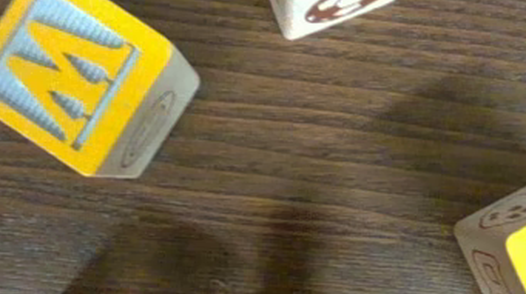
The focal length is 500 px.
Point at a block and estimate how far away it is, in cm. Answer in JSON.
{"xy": [79, 76], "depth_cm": 9.4}
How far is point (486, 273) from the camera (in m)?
0.12
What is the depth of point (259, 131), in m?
0.13
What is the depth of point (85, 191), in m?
0.13
